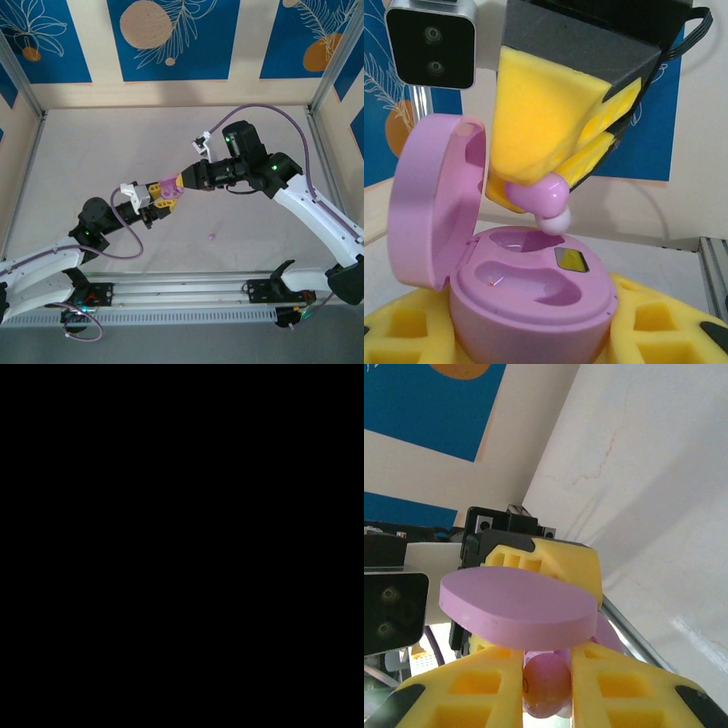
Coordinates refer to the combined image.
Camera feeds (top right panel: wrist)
Question: how far away is pixel [562, 221] from the camera in this shot
Answer: 9.7 cm.

Question: Camera-to-pixel [506, 257] range?
Answer: 8.3 cm.

Question: I want to know how far pixel [656, 124] is from the camera.
Answer: 65.5 cm.

Question: Where along the depth axis is pixel [618, 35], counting from the camera?
Answer: 10.3 cm.

